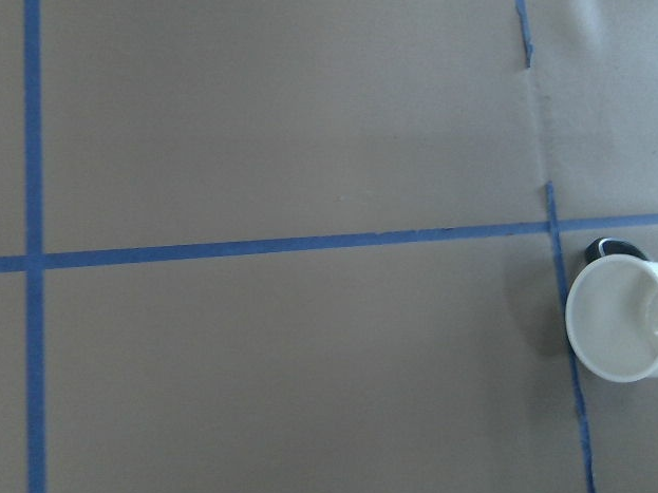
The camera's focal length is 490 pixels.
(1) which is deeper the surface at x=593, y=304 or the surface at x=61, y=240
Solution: The surface at x=593, y=304 is further.
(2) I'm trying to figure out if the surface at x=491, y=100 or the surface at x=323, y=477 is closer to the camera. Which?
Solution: The surface at x=323, y=477, I think.
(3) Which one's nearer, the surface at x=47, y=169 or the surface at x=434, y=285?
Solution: The surface at x=47, y=169, I think.
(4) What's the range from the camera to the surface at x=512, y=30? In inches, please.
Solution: It's roughly 17.6 in from the lens.
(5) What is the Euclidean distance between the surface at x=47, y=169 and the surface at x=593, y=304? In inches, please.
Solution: 16.7 in or so.
